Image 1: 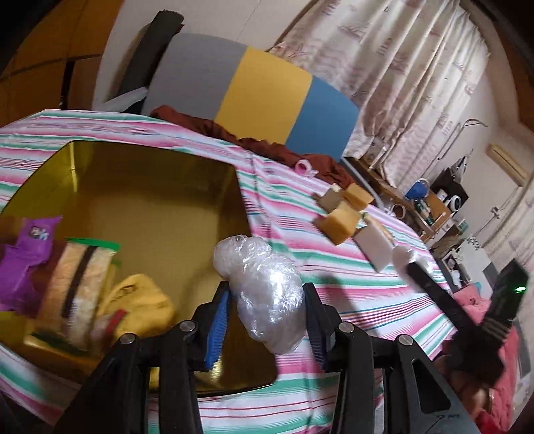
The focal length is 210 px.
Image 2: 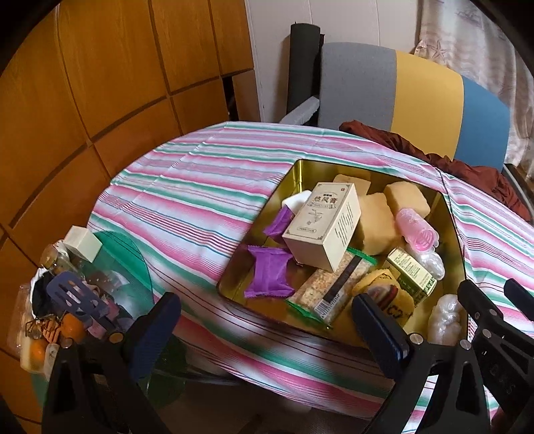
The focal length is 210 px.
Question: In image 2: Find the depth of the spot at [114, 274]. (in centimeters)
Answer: It's 28.9 cm away.

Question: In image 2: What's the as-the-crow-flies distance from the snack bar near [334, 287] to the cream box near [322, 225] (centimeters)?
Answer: My estimate is 6.7 cm.

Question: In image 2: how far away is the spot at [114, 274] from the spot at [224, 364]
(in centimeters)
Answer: Around 25.3 cm.

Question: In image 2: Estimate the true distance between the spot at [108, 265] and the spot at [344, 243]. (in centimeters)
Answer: 40.0 cm or so.

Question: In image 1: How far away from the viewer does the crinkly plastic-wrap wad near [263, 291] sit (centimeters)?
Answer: Its depth is about 10.1 cm.

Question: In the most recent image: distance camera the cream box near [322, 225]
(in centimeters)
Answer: Its depth is about 20.0 cm.

